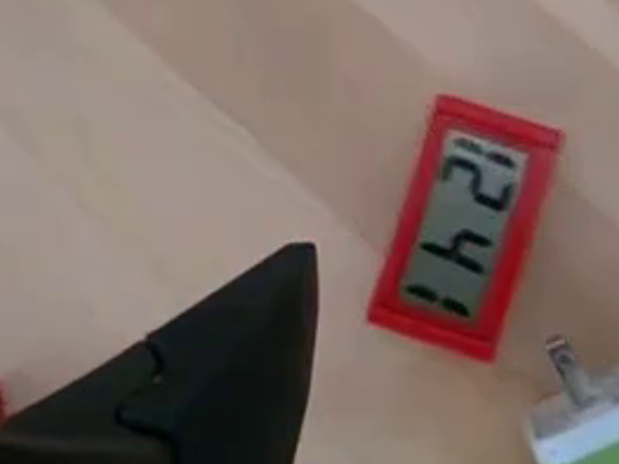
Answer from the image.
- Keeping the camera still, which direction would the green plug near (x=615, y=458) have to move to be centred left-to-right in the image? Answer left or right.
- Left.
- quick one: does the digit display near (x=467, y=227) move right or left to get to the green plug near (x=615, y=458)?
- Right.
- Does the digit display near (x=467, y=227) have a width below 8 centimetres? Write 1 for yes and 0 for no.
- 1
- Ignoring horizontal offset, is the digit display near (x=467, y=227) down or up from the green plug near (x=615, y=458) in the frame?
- Up.
